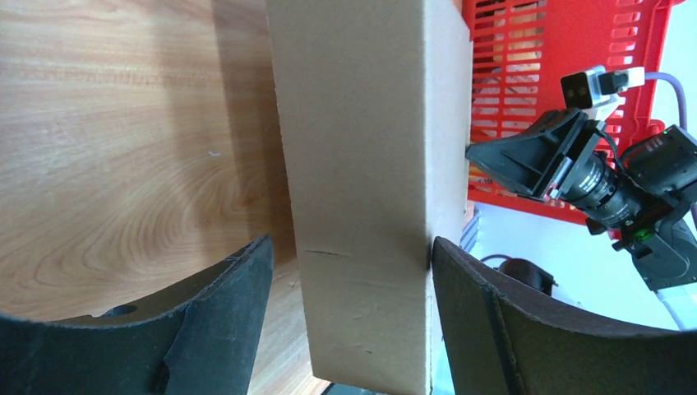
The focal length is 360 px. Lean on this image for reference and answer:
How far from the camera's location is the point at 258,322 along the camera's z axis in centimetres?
12.6

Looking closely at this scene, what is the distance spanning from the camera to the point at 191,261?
0.538 ft

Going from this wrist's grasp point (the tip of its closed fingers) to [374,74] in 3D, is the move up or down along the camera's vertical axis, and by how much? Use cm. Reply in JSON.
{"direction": "up", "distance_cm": 6.1}

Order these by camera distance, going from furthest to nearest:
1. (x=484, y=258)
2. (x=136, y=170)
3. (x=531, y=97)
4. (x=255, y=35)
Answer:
(x=484, y=258), (x=531, y=97), (x=255, y=35), (x=136, y=170)

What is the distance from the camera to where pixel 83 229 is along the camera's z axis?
0.123m

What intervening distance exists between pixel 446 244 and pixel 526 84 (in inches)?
17.21

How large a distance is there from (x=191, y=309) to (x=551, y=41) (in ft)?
1.739

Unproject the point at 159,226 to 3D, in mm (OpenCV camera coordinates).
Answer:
(-82, 11, 148)

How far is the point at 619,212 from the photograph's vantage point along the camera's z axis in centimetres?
38.3

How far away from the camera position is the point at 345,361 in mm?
171

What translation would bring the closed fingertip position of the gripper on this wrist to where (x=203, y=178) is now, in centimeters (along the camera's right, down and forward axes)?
(-6.9, -2.8, 1.5)

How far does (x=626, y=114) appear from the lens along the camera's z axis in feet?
1.389

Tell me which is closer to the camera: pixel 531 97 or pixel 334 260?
pixel 334 260

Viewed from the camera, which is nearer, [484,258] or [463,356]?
[463,356]

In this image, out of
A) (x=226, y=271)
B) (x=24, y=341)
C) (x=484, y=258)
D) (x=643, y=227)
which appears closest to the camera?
(x=24, y=341)

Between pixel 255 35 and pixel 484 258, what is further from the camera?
pixel 484 258

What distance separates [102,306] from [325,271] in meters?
0.085

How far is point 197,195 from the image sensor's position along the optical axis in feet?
0.534

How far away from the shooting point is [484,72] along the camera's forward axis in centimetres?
51.7

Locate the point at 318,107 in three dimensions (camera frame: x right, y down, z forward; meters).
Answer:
(-0.013, -0.035, 0.132)

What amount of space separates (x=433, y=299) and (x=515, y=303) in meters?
0.080

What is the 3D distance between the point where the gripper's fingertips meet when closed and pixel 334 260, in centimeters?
1.1

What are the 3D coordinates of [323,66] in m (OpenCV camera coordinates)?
(-0.011, -0.048, 0.127)

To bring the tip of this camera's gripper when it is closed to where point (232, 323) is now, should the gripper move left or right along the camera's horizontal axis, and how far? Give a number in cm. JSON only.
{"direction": "left", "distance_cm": 3.3}

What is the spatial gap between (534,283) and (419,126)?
0.452m

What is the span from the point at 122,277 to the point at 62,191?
3.9cm

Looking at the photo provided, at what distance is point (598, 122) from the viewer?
0.343 metres
